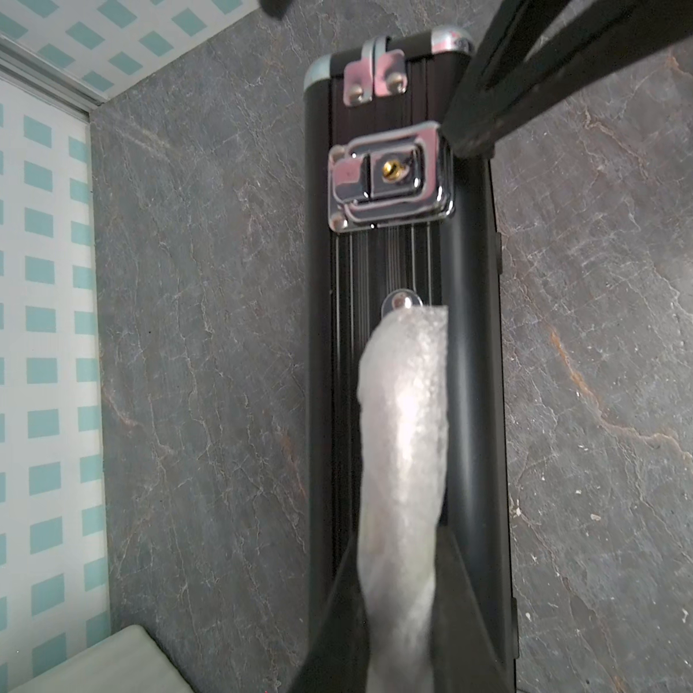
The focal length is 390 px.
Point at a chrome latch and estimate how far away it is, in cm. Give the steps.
Location: (391, 183)
Endpoints: (329, 184), (451, 168)
Span in the image = √((451 - 329)² + (184 - 168)²) = 123 px
True span ≈ 3.9 cm
Distance from the camera = focal length · true span / span in the image = 390 · 3.9 / 123 = 12.4 cm
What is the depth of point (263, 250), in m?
0.41
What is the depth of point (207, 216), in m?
0.45
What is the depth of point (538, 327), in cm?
30.9
